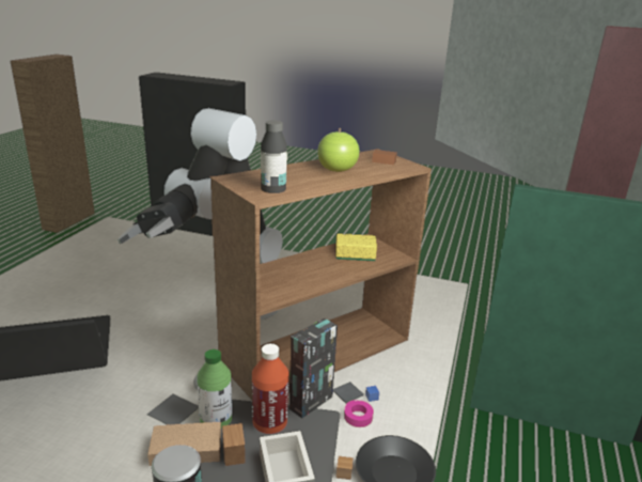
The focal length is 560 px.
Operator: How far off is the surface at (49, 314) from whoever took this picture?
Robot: 143 centimeters
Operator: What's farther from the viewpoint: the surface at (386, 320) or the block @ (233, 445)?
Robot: The surface at (386, 320)
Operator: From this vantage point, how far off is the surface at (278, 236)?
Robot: 140 centimeters
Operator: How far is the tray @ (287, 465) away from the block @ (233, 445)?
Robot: 11 centimeters
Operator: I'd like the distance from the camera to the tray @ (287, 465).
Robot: 101 centimeters
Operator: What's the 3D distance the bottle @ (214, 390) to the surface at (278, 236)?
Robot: 47 centimeters
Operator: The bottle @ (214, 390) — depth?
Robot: 104 centimeters
